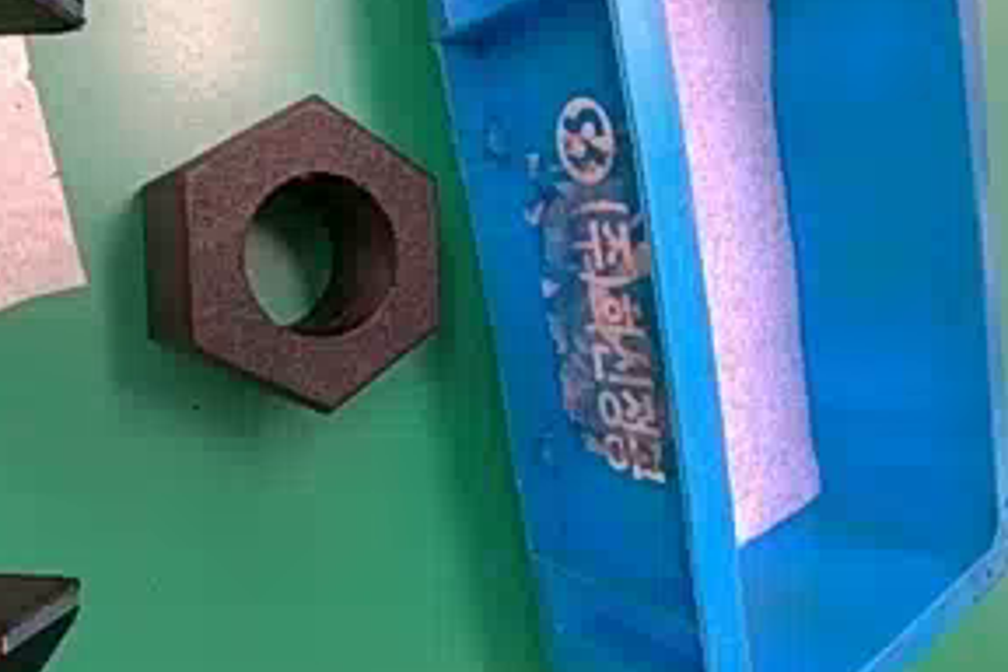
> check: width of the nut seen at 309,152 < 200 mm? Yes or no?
yes
